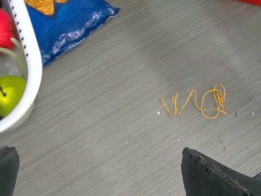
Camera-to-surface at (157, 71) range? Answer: 54.8 cm
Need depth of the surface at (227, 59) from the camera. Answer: 57.9 cm
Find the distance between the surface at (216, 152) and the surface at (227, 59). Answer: 18.5 cm
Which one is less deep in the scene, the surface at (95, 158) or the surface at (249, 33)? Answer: the surface at (95, 158)
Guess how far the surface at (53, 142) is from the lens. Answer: 48.5 cm
